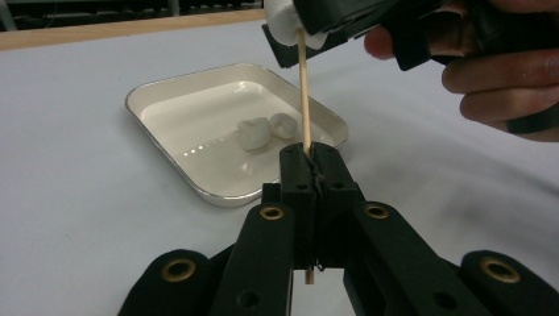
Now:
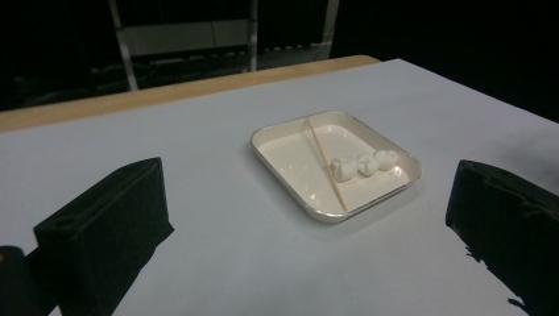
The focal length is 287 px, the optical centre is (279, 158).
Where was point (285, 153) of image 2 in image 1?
[179, 117]
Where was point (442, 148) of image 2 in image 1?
[370, 105]
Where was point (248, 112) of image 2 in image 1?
[134, 66]
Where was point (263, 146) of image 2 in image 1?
[146, 109]
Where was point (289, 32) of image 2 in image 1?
out of view
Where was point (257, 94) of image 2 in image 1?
[151, 43]
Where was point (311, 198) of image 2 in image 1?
[208, 176]
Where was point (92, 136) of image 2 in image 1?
out of view
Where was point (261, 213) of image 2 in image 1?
[133, 203]
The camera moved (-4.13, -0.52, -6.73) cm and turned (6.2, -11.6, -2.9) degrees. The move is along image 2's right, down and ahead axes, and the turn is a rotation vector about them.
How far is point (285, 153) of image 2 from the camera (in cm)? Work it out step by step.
Match in image 1: (179, 117)
Lens distortion: small
With the camera's turn undone = (179, 117) rotated by (-6.2, 11.6, 2.9) degrees = (243, 146)
Disparity in x = 243 − 285 = -42 px
Pixels from centre = 243 − 279 = -36 px
Depth = (focal length × move right − pixels from centre × move ahead) / disparity = (287 × (-4.13) − (-36) × (-6.73)) / (-42) = (-1185.31 − 242.28) / (-42) = -1427.59 / (-42) = 34.0 cm
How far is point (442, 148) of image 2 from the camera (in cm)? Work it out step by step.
Match in image 1: (370, 105)
Lens distortion: small
With the camera's turn undone = (370, 105) rotated by (-6.2, 11.6, 2.9) degrees = (440, 140)
Disparity in y = 140 − 148 = -8 px, too small to triangulate
Estimated depth ≈ 37.2 cm
